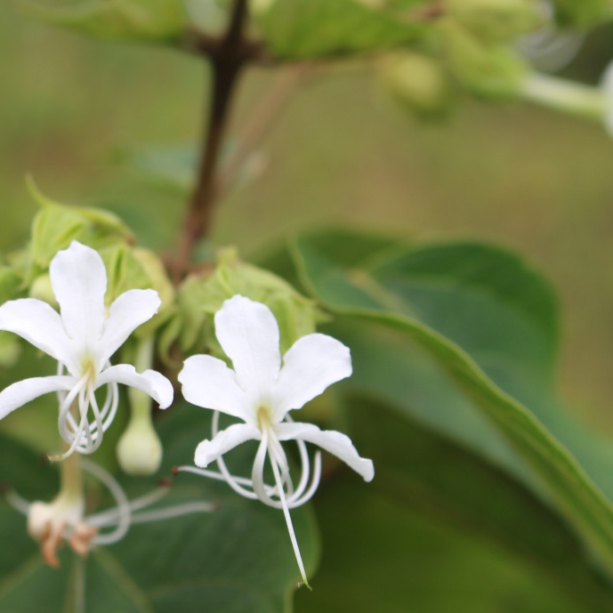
In camera coordinates, the white flower cluster near (75, 381) has a depth of 202 mm.
The white petal lobe near (250, 342) lies at roughly 197 mm from the camera.
Going straight from the white flower cluster near (75, 381) to the white petal lobe near (250, 342) covers 22 mm.
Depth-wise, of the surface at (351, 491) and the surface at (121, 581), the nearer is the surface at (121, 581).
Looking through the camera, the surface at (51, 325) is about 199 mm away.
